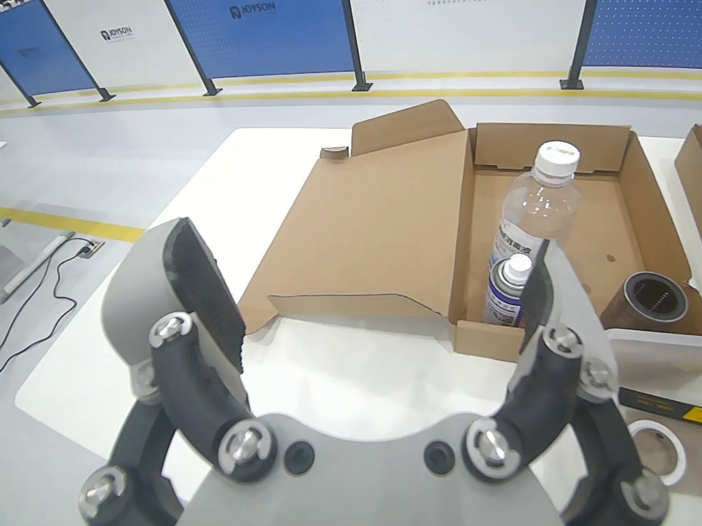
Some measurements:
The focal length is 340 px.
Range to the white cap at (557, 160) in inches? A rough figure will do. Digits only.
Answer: 10
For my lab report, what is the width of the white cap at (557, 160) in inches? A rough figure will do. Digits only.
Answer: 1
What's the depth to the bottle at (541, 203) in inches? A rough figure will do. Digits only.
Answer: 11
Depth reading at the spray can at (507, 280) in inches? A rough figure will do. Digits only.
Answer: 11
